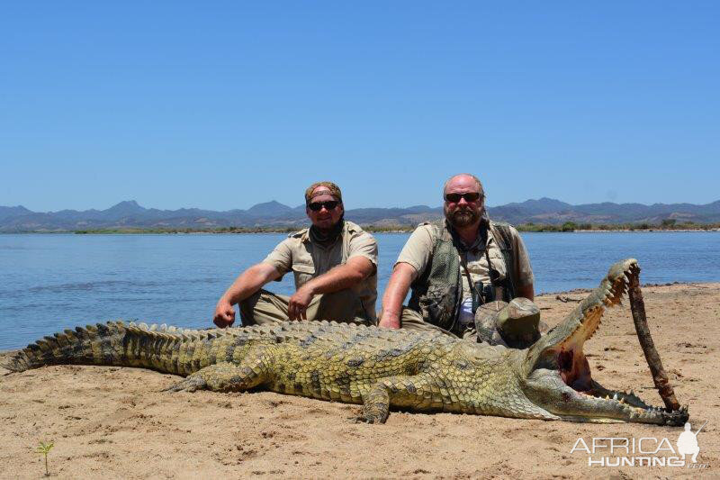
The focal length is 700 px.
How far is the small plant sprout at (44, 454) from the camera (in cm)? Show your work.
Endpoints: (49, 441), (44, 476)
Real size: about 19.7 cm
Size in pixels = sqrt((49 - 44)^2 + (476 - 441)^2) = 35 px
Depth = focal length * real size / size in pixels = 700 * 19.7 / 35 = 394.0 cm
